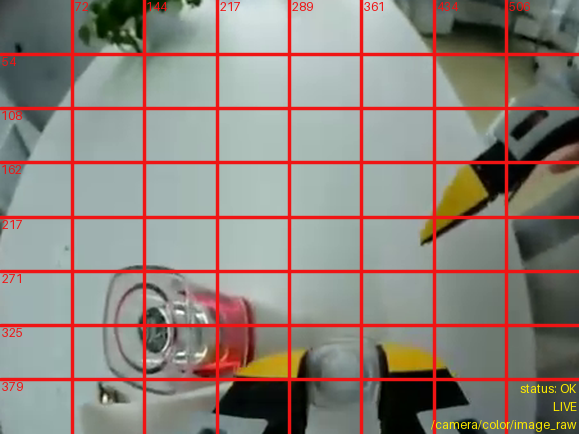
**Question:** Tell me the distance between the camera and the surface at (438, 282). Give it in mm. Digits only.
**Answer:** 202

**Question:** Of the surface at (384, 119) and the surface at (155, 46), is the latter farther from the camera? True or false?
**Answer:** true

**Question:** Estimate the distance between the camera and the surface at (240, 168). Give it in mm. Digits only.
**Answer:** 304

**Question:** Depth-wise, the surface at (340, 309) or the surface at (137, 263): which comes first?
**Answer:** surface at (340, 309)

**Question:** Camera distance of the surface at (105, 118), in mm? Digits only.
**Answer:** 474

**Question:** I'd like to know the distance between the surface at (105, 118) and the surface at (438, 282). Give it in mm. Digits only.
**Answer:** 663

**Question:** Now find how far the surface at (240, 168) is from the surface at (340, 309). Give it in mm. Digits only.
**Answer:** 187

